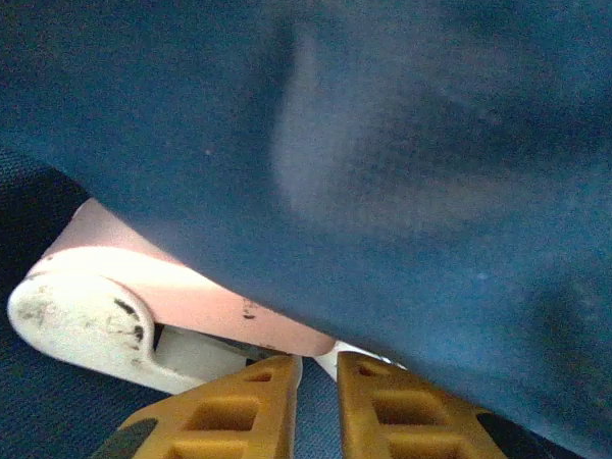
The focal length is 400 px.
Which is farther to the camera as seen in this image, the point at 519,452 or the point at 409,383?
the point at 409,383

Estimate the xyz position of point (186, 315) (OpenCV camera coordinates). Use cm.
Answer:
(-3.0, 2.1, 9.9)

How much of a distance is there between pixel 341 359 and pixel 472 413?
3.0 centimetres

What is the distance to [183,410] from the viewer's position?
6.8 centimetres

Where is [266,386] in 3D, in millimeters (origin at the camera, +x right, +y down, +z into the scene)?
(-7, 29, 75)

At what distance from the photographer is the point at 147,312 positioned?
0.322 ft

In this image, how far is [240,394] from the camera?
0.238 feet

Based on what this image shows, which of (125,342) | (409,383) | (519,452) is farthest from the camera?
(125,342)

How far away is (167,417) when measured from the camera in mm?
65

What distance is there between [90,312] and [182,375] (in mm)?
29

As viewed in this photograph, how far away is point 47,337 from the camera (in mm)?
102

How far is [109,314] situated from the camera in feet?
0.32

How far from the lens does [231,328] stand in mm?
102

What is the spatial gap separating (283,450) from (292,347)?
39 mm

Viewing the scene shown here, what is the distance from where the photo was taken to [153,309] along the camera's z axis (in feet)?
0.32

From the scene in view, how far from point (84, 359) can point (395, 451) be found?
8.8cm

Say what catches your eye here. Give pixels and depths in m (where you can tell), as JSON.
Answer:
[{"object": "pencil case", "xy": [192, 289], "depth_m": 0.094}, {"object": "backpack", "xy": [447, 187]}]
